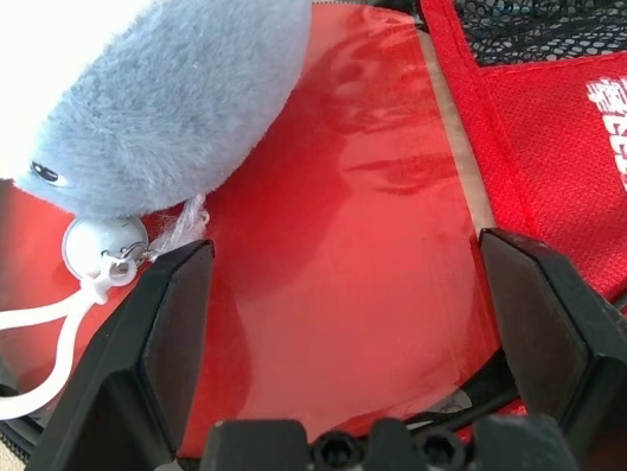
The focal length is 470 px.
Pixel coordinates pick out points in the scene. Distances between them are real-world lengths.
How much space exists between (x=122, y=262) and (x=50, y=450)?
2.36 inches

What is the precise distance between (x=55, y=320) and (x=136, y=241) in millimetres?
30

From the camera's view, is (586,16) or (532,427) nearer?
(532,427)

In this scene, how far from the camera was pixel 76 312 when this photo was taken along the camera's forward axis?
4.74 inches

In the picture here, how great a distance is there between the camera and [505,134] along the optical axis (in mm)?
132

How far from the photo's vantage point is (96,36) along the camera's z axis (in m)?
0.081

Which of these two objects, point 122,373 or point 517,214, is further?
point 517,214

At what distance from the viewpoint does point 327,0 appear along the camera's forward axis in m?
0.165

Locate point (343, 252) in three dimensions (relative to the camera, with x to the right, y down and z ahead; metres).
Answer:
(0.008, 0.004, 0.125)

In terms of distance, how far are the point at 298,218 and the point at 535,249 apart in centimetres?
6.1

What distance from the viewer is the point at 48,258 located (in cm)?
13.2

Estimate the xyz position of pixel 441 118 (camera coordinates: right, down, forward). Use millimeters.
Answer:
(39, -36, 142)

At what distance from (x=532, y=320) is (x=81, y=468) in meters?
0.081

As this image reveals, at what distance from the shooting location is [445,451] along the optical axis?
6.1 cm

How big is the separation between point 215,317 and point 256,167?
4.5 centimetres

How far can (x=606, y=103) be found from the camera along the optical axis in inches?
5.17

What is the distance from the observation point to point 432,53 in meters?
0.151

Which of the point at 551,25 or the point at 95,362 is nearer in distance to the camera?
the point at 95,362

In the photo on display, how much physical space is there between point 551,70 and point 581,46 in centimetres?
1.4

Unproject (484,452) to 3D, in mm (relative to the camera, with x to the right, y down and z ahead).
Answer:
(21, 27, 58)

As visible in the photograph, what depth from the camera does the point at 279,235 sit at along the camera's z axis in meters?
0.129

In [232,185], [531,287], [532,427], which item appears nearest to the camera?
[532,427]

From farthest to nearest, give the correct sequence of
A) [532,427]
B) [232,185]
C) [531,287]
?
[232,185] > [531,287] > [532,427]
